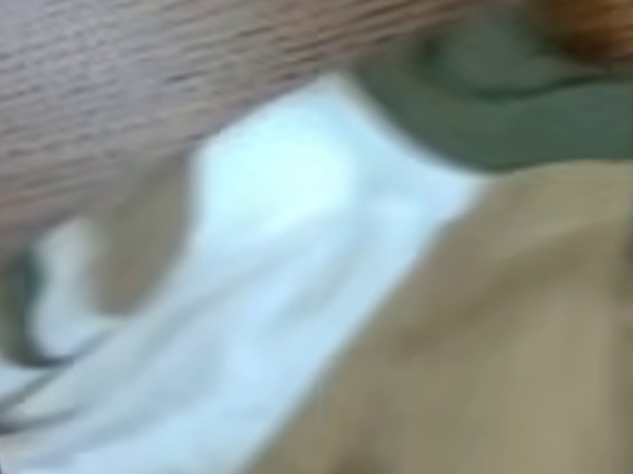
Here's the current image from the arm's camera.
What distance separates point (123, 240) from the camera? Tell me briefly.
248 mm, roughly.
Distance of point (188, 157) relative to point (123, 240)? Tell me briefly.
Straight line: 27 mm.
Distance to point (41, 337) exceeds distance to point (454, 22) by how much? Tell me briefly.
I'd say 63 mm.
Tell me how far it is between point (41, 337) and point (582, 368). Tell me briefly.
Close to 134 mm.
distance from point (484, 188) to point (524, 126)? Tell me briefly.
Estimated: 16 mm.
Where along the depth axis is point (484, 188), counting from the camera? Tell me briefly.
209 mm.
